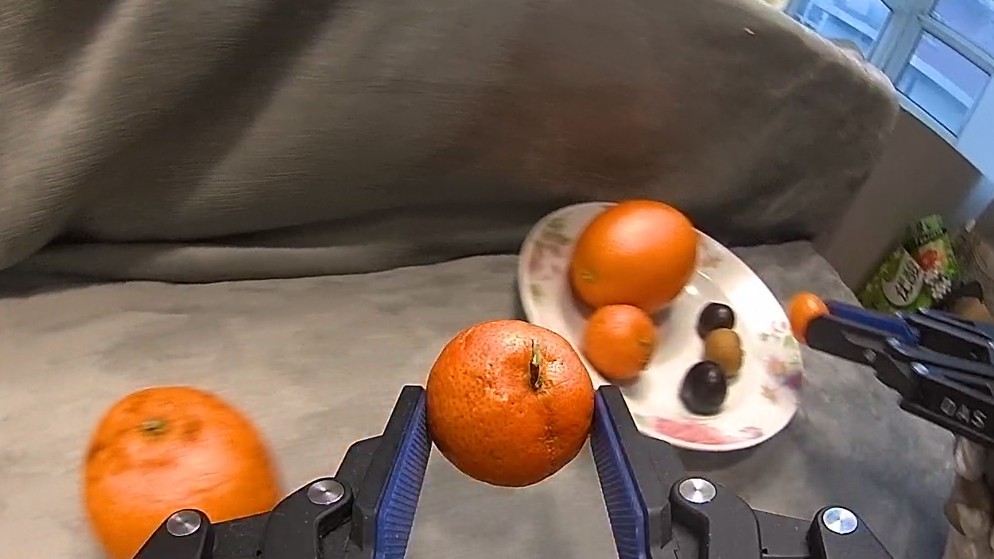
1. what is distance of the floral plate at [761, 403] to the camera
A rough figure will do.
0.24m
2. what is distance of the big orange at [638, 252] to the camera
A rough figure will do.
0.24m
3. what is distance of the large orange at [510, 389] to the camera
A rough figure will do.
0.10m
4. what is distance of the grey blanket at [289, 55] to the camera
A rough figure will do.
0.17m
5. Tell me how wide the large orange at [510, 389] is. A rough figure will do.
0.04m
